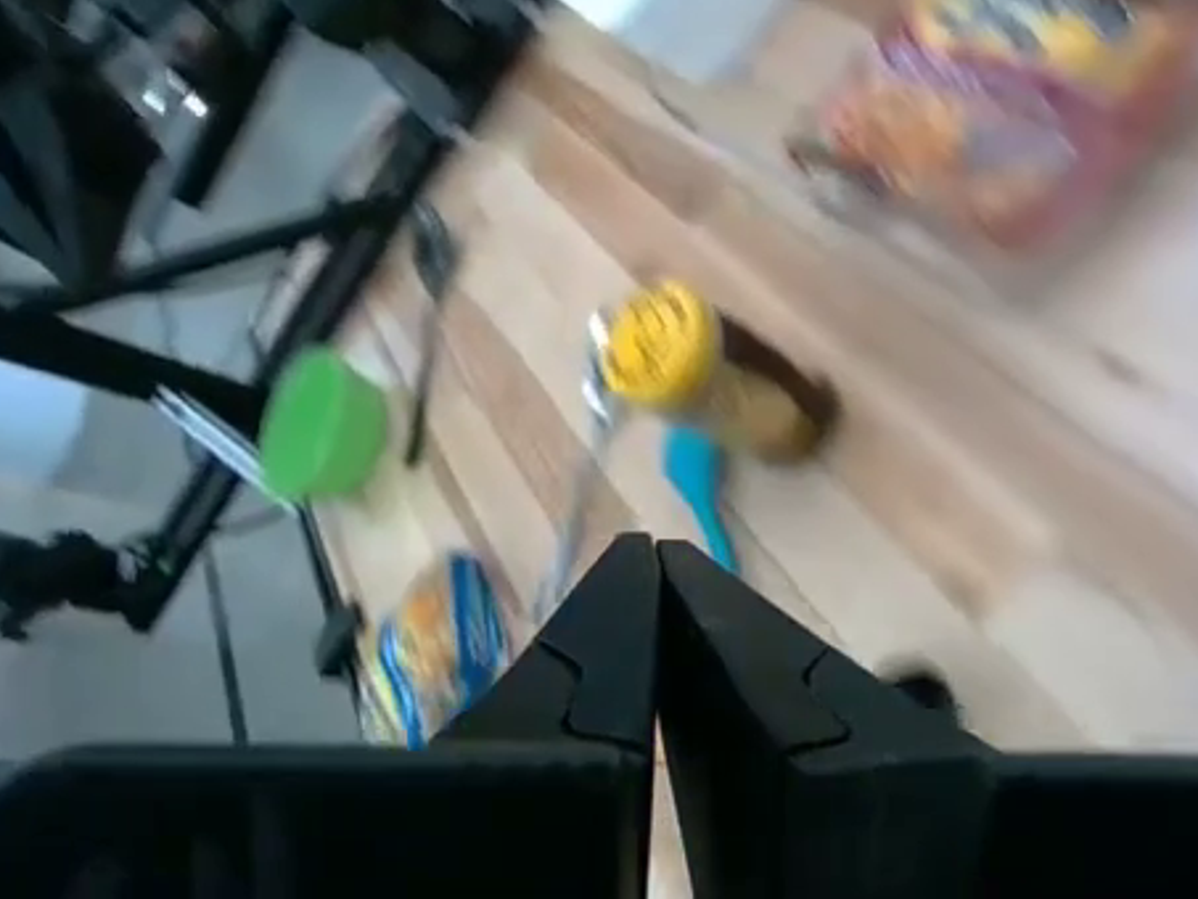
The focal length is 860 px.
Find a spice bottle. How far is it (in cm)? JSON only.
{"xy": [691, 366], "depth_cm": 31.3}
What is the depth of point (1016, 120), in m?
0.310
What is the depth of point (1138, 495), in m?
0.293
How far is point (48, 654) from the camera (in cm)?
367.5
